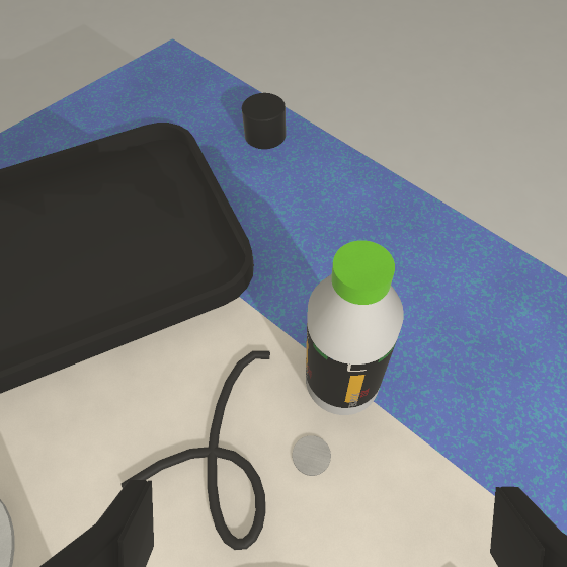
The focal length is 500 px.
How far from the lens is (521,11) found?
2008 millimetres

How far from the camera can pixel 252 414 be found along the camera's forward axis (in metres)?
0.351

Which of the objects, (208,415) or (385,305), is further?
(208,415)

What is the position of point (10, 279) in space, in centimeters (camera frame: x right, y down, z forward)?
(-22.5, -0.3, 41.6)

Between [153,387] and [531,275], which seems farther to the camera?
[531,275]

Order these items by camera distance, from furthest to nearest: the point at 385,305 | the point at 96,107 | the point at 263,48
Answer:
the point at 263,48 → the point at 96,107 → the point at 385,305

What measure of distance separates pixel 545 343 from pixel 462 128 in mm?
1433

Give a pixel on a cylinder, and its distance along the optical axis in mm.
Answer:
[264, 120], 469 mm

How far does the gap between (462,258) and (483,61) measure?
1.721m

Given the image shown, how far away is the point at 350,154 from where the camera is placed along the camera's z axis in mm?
492

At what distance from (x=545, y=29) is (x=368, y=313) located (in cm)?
217.6

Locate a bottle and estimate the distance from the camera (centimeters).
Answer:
(352, 328), 25.8 centimeters

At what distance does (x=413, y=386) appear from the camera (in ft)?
1.182

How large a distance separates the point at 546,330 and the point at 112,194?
15.17 inches

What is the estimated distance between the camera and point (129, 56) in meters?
1.908

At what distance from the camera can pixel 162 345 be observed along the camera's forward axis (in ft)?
1.255

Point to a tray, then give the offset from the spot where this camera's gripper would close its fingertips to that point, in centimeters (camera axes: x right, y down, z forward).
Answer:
(111,248), offset (-15.8, -9.4, 29.3)

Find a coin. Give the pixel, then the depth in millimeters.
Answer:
[311,456], 333 millimeters

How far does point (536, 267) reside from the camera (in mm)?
413

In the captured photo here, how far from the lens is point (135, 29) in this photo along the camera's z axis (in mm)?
2006

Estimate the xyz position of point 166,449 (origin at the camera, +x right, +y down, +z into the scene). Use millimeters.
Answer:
(-79, 112, 340)
